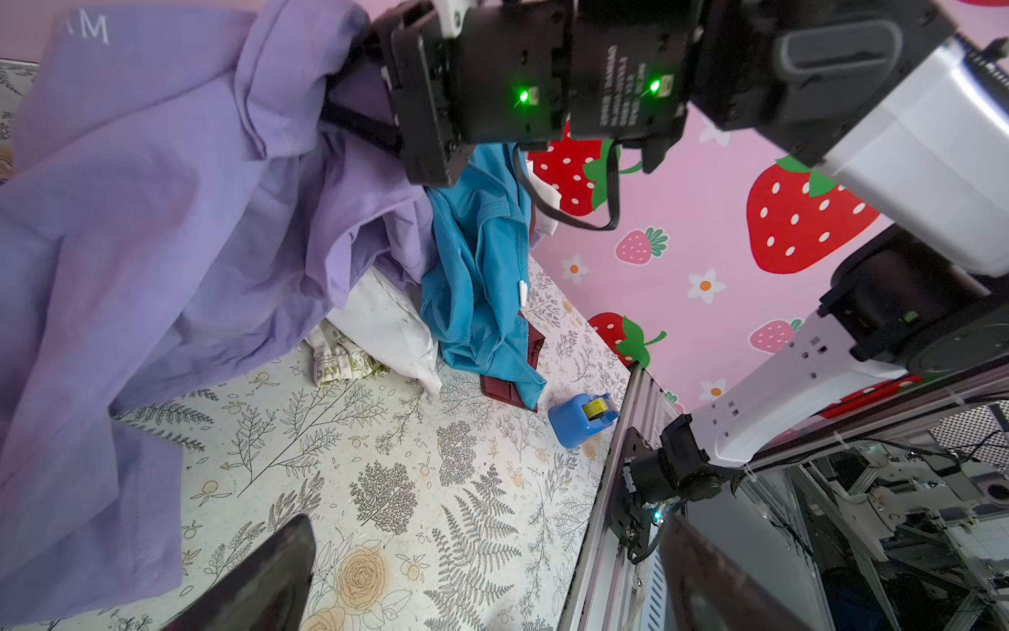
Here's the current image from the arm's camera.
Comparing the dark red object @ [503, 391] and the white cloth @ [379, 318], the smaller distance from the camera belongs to the white cloth.
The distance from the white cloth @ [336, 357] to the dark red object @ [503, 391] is 214 millimetres.
